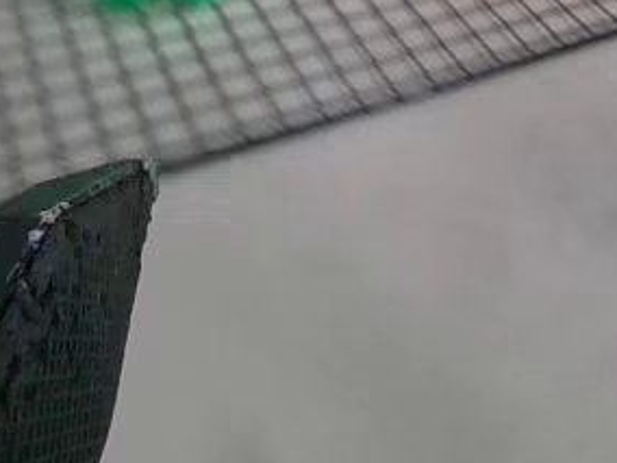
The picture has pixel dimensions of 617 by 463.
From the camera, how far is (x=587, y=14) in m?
0.281

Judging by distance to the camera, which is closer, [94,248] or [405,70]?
[94,248]

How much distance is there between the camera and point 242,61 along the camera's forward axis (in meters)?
0.268

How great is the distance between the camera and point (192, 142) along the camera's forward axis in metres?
0.248

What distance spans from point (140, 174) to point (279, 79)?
0.165 metres

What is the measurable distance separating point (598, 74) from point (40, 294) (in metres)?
0.228

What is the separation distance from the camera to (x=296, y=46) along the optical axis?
272 millimetres

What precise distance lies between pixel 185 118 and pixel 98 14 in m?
0.058

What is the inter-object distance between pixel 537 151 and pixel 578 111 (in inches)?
0.89

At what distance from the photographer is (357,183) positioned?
23.8cm

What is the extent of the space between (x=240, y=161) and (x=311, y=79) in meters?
0.039

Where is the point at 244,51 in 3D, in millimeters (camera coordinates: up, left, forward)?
(58, 20, 272)

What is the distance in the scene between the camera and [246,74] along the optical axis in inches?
10.41

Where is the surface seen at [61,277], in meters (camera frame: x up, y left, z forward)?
(-0.004, 0.021, 0.077)

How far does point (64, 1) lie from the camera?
0.286 meters

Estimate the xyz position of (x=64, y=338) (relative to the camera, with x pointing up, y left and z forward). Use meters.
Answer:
(-0.009, 0.021, 0.078)

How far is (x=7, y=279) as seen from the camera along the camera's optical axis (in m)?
0.071

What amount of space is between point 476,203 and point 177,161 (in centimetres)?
8.4

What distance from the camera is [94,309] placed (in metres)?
0.086
